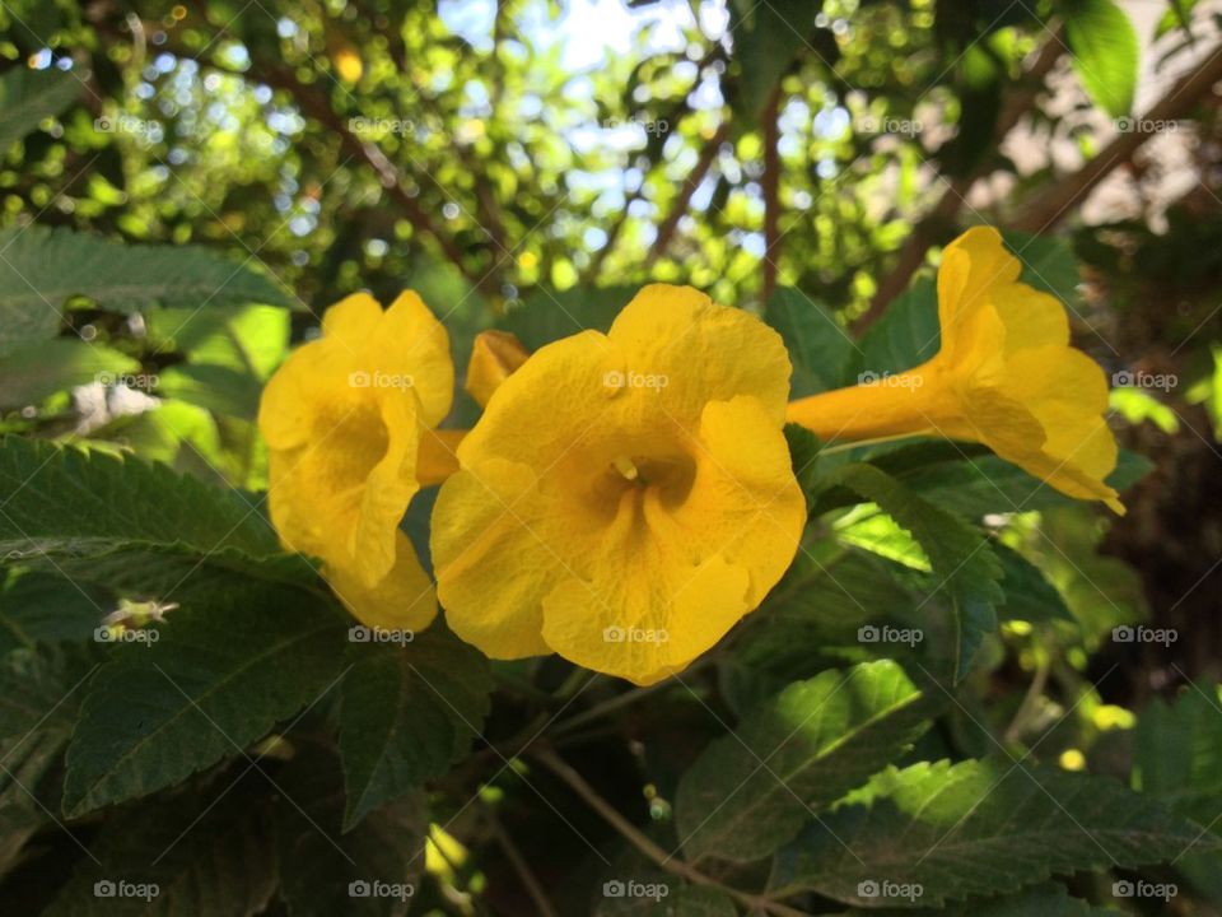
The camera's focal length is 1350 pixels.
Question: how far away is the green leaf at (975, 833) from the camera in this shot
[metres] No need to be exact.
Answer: About 0.15 m.

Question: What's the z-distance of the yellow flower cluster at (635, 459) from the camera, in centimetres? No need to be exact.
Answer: About 16 cm.

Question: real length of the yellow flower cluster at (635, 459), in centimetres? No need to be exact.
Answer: About 9 cm.

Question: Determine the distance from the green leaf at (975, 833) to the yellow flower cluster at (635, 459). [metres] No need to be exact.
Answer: About 0.06 m.

